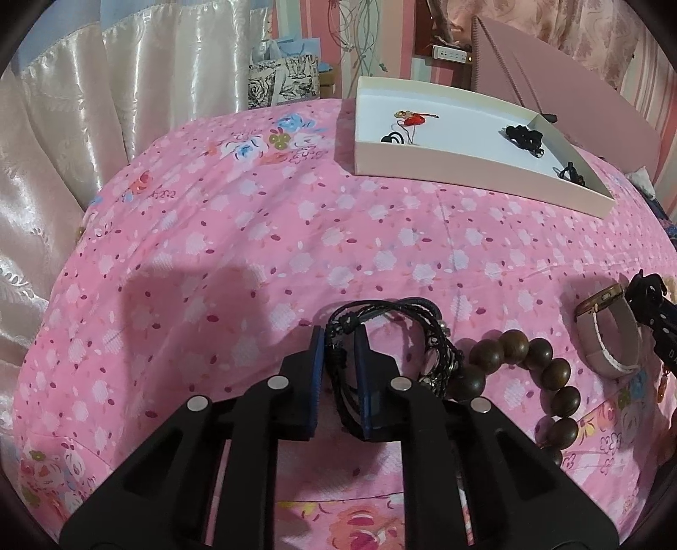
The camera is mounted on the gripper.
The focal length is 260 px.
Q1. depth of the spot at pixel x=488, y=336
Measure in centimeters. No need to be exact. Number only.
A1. 13

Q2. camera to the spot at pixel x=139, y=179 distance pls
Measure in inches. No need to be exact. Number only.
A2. 9

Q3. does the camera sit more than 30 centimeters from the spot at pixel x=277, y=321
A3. no

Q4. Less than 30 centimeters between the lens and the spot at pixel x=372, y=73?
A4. no

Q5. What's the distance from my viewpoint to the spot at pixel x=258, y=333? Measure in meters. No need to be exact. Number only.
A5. 0.13

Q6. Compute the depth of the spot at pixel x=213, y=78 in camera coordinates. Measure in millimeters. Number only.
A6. 379

